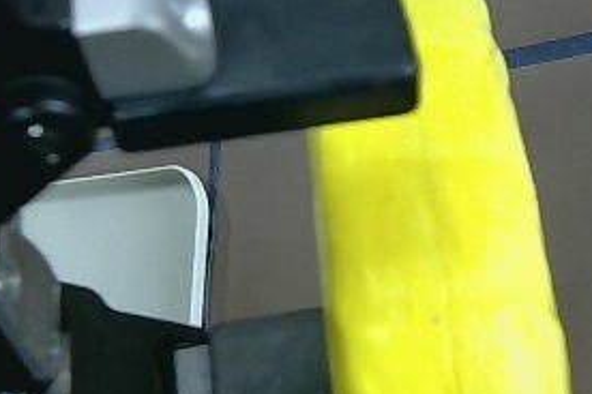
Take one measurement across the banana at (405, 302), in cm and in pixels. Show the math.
Physical size ≈ 3.7 cm
Edges: (326, 313), (549, 283)
Apparent size = √((549 - 326)² + (313 - 283)²) = 225 px
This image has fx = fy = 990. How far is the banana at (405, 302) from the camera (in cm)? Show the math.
Depth = focal length · physical size / apparent size = 990 · 3.7 / 225 = 16.3 cm
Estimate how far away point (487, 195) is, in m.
0.163
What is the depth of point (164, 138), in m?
0.137
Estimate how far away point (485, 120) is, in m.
0.167
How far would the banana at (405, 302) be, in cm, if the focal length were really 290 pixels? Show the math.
Depth = focal length · physical size / apparent size = 290 · 3.7 / 225 = 4.8 cm
